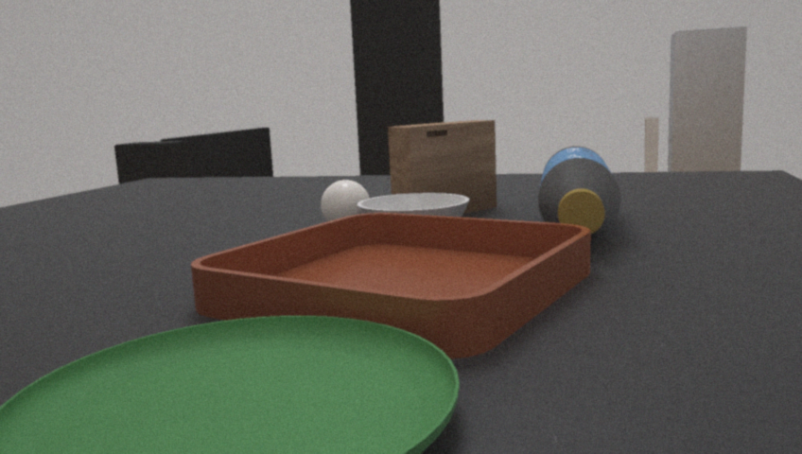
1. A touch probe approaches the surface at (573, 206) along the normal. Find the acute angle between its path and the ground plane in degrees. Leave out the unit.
0
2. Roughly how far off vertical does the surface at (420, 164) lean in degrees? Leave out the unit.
0
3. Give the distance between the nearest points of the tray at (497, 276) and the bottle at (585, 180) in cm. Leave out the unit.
1.4
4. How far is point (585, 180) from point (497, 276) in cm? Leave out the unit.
11.8
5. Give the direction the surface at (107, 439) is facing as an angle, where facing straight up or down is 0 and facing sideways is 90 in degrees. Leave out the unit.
0
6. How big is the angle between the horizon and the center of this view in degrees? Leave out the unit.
11
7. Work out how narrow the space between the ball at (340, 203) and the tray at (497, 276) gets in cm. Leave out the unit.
6.1
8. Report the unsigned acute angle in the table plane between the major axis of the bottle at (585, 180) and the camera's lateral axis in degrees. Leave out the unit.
77
